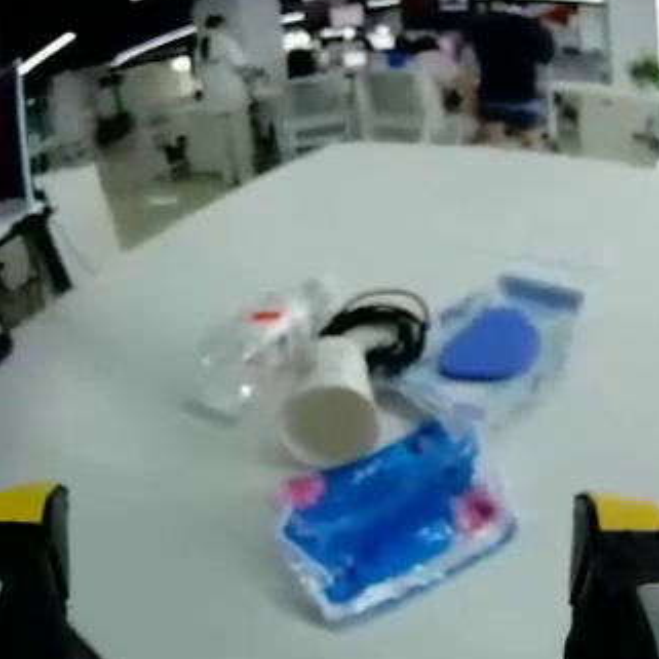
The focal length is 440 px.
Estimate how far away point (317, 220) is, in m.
0.707
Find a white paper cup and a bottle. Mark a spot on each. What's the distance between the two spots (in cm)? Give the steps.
White paper cup: at (329, 413), depth ~ 27.9 cm
Bottle: at (253, 356), depth ~ 36.4 cm
Difference in the image plane ~ 6.7 cm
Depth difference = 36.4 - 27.9 = 8.5 cm
Total distance = sqrt(difference in the image plane**2 + depth difference**2) = sqrt(6.7**2 + 8.5**2) = 10.8 cm
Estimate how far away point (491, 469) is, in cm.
26.8
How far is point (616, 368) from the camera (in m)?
0.317
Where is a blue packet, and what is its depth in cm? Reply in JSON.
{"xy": [376, 530], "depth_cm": 22.5}
